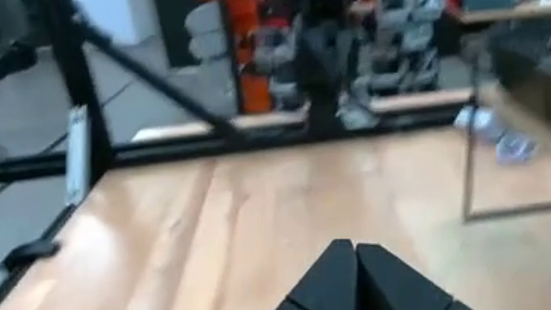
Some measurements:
pixel column 529, row 3 camera range	214 cm
pixel column 315, row 120 depth (from camera)	76 cm
camera range to pixel column 227, row 95	295 cm
camera depth of pixel column 441, row 34	227 cm
pixel column 276, row 129 distance from lens	80 cm
viewer distance to pixel column 260, row 206	60 cm
